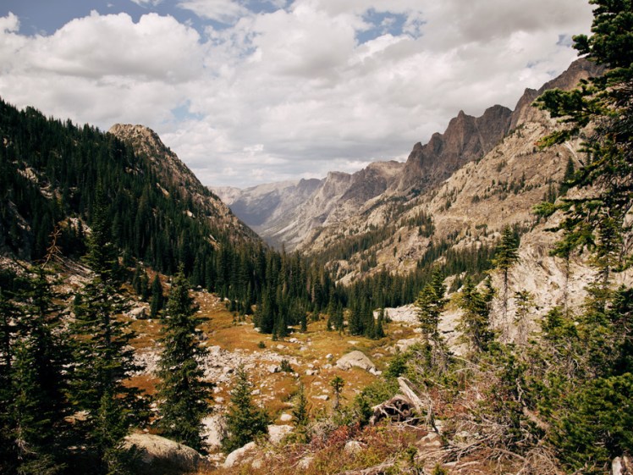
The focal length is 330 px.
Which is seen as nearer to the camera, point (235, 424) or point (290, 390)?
point (235, 424)

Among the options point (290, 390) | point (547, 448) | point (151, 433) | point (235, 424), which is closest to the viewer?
point (547, 448)

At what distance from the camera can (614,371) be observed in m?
9.90

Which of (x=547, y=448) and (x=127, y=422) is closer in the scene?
(x=547, y=448)

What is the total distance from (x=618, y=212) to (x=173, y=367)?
2918 cm

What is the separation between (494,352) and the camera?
36.3ft

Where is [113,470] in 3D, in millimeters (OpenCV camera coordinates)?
(-10210, 11772, 17237)

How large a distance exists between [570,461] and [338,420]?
1012 cm

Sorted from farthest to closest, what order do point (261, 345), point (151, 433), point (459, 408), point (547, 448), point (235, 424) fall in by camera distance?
point (261, 345), point (151, 433), point (235, 424), point (459, 408), point (547, 448)

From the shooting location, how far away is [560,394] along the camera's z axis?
9799 millimetres

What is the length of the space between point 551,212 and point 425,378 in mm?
7742

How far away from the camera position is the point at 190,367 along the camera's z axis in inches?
1023

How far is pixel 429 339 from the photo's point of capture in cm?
3745

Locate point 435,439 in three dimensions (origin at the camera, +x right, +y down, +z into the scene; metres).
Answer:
(4.45, 7.51, 12.25)

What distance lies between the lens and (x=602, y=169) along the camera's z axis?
9.78 m

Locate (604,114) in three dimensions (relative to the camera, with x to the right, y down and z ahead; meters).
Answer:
(8.67, -3.69, 9.69)

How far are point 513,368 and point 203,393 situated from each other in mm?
23583

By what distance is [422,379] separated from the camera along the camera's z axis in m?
13.4

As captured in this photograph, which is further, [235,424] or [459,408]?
[235,424]

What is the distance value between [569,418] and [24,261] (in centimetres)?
10104

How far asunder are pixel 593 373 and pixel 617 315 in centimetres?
203

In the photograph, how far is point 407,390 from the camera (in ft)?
47.8

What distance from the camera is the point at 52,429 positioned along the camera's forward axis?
17546 mm
